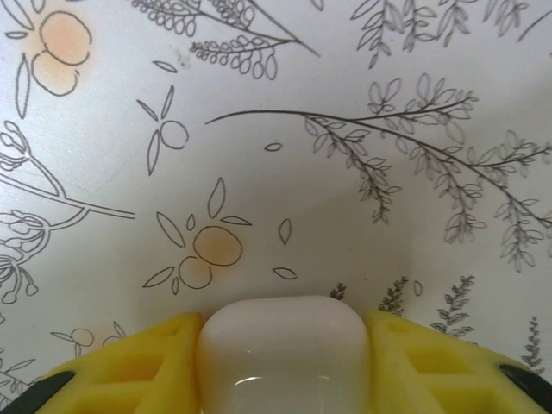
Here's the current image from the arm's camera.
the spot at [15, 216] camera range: 0.083 m
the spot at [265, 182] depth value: 0.084 m
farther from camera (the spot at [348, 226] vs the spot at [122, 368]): the spot at [348, 226]
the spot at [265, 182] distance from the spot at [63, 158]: 0.048 m
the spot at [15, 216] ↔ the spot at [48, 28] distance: 0.045 m
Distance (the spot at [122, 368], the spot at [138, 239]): 0.031 m
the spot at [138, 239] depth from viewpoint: 0.087 m
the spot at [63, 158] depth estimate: 0.079 m
